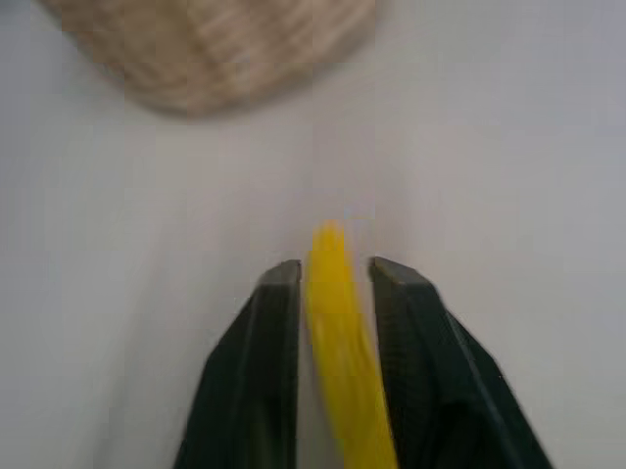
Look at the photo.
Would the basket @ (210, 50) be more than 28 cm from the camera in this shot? No.
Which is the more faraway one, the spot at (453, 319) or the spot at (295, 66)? The spot at (295, 66).
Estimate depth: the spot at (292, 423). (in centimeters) 6.7 cm.
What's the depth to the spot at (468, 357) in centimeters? 6.3 cm.
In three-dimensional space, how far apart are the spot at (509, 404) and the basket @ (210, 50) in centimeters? 17.6 cm.
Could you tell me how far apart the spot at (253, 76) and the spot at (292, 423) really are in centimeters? 16.7 cm.
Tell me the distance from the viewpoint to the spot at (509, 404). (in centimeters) 6.1 cm.
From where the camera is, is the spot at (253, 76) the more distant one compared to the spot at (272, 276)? Yes.
